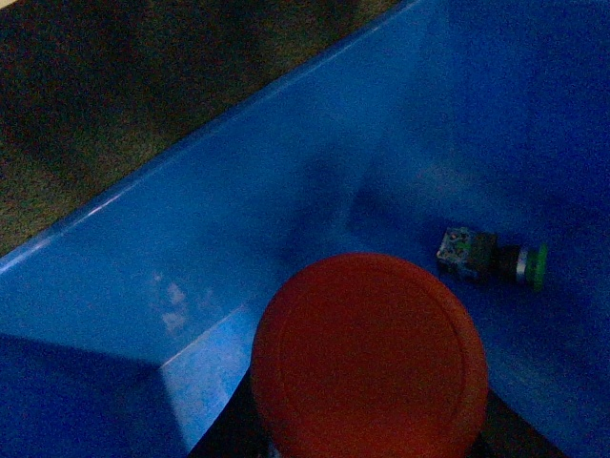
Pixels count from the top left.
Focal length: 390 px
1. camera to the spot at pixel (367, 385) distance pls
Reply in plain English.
Measured from the camera, the spot at pixel (367, 385) is 0.062 metres away.
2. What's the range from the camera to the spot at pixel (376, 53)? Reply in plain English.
The distance from the camera to the spot at pixel (376, 53) is 0.279 metres.
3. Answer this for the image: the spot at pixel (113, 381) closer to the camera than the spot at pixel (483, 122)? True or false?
True
